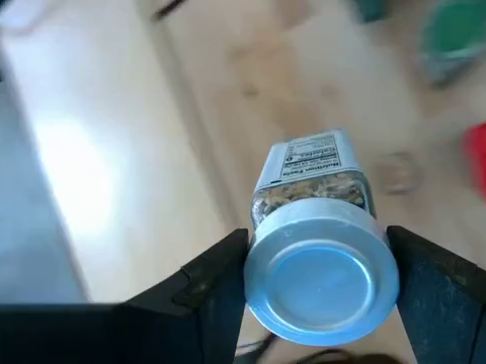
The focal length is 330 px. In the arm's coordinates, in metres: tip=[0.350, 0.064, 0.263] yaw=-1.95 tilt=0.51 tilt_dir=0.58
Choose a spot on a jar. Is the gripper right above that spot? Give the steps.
Jar: pixel (321, 274)
Going straight down, the gripper lands at: (321, 242)
Gap right in the image ~ 0.010 m
Gap up in the image ~ -0.003 m
Image right, in the arm's axes = (cos(yaw), sin(yaw)) = (cos(-1.95), sin(-1.95)) = (-0.370, -0.929)
Image up, in the arm's axes = (-sin(yaw), cos(yaw)) = (0.929, -0.370)
Move = gap right * image right + gap up * image up = 0.010 * (-0.370, -0.929) + (-0.003) * (0.929, -0.370) = (-0.006, -0.008) m
Goal = tip + move = (0.350, 0.064) + (-0.006, -0.008) = (0.344, 0.056) m
Distance to move = sqrt((-0.006)**2 + (-0.008)**2) = 0.010 m
Lined up (within 0.02 m)? 0.010 < 0.02, so yes
